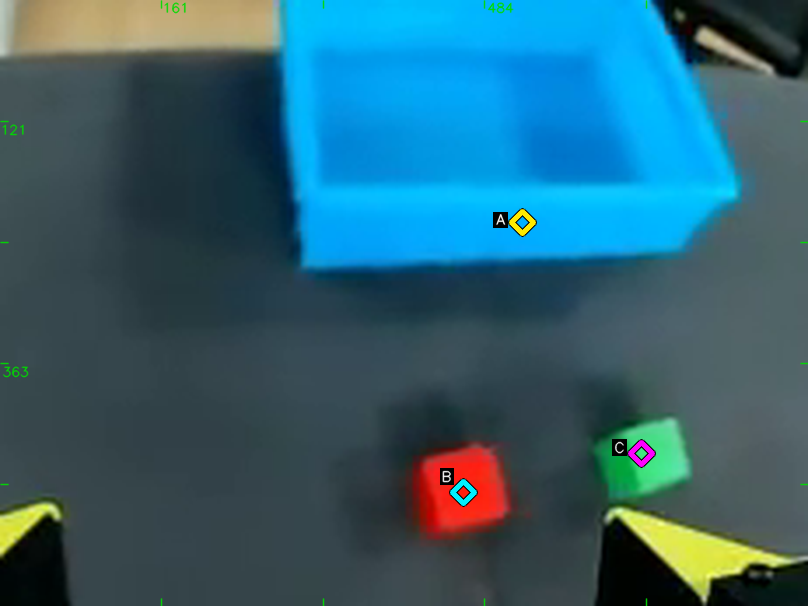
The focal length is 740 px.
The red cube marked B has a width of four centimetres.
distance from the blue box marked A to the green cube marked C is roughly twelve centimetres
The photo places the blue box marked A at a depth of thirty-four centimetres.
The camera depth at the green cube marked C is thirty-one centimetres.
